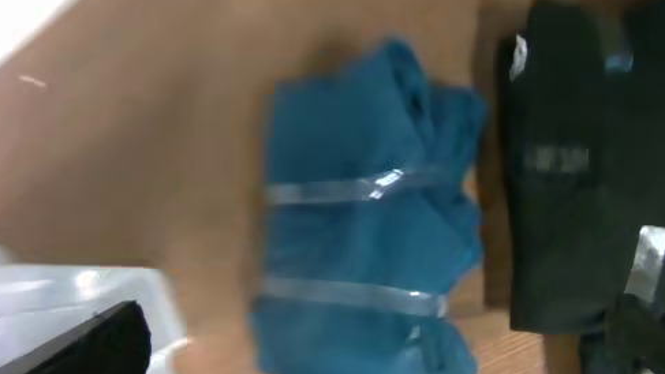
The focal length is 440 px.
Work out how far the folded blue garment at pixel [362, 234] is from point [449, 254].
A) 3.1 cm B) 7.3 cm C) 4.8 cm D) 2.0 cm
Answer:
C) 4.8 cm
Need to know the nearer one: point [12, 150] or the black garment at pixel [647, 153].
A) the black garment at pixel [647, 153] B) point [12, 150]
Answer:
A) the black garment at pixel [647, 153]
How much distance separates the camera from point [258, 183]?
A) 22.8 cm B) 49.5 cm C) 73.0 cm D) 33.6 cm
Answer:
D) 33.6 cm
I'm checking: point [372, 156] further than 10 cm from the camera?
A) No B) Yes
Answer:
B) Yes
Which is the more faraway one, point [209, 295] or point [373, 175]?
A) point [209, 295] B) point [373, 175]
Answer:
A) point [209, 295]
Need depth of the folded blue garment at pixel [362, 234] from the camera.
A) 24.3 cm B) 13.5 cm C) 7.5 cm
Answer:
A) 24.3 cm
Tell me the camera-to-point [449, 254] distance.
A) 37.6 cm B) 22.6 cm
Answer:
B) 22.6 cm
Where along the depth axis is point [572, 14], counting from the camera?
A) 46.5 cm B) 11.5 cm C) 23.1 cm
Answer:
C) 23.1 cm
